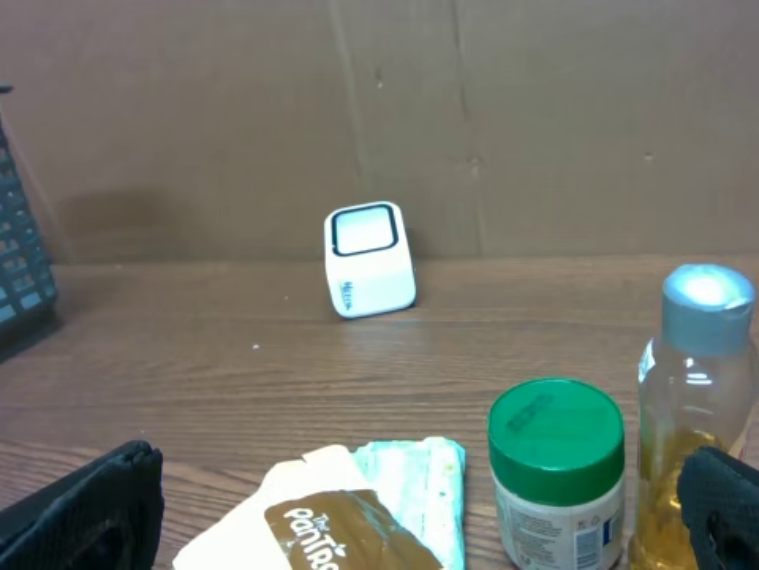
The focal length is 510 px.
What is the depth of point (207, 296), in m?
0.668
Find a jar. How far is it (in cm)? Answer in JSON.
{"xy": [555, 421], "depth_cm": 24.6}
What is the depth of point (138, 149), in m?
0.749
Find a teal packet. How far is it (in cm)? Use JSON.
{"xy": [415, 469], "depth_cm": 30.4}
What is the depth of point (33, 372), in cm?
54.5
